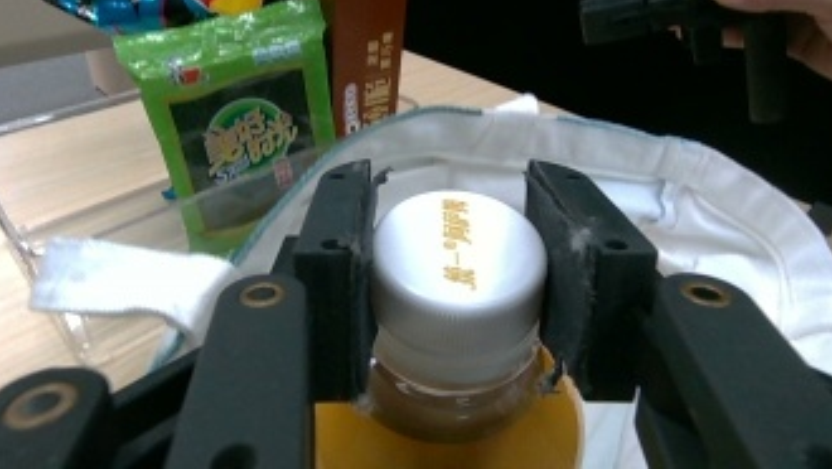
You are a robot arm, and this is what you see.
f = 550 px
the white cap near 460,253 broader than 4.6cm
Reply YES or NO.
NO.

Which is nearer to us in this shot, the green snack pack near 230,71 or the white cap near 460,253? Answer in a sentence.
Looking at the green snack pack near 230,71 and the white cap near 460,253, the camera sits closer to the white cap.

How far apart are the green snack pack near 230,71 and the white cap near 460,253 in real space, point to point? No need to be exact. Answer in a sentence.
In the real scene, the green snack pack near 230,71 and the white cap near 460,253 are separated by 0.25m, point to point.

